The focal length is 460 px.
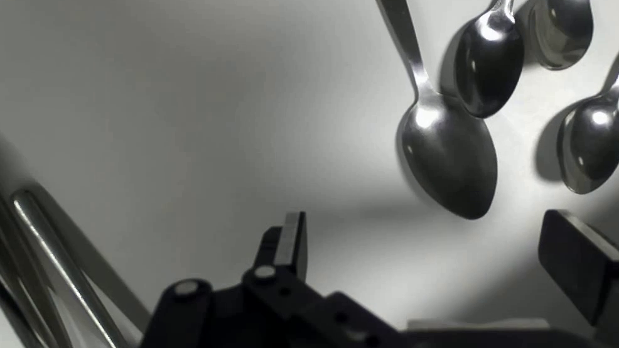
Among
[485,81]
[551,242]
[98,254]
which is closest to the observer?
[551,242]

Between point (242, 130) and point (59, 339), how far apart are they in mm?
142

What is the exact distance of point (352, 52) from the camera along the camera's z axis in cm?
20.6

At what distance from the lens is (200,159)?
224 millimetres

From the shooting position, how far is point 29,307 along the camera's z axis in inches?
9.41

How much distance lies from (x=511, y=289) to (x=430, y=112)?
0.095 m

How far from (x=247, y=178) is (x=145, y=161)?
0.050 m

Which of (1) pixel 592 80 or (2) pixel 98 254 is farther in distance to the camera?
(2) pixel 98 254

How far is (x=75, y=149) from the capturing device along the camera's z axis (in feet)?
0.761

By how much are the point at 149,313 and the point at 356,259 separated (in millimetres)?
110

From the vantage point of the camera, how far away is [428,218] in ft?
0.701

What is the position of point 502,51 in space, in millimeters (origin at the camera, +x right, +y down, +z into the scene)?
(80, -51, 186)

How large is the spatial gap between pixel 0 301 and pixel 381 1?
22.9 cm

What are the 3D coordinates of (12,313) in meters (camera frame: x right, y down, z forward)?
(-0.144, 0.068, 0.236)

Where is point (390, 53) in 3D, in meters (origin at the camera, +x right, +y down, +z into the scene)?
(0.036, -0.054, 0.204)

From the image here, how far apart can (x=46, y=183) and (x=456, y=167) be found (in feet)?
0.646

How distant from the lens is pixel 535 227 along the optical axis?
0.208 m

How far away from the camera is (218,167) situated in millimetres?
224

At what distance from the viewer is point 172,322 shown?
0.097 m

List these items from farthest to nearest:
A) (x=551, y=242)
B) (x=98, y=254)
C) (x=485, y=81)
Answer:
(x=98, y=254)
(x=485, y=81)
(x=551, y=242)

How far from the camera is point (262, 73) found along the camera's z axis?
21.3 cm

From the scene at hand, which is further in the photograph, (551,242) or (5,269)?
(5,269)
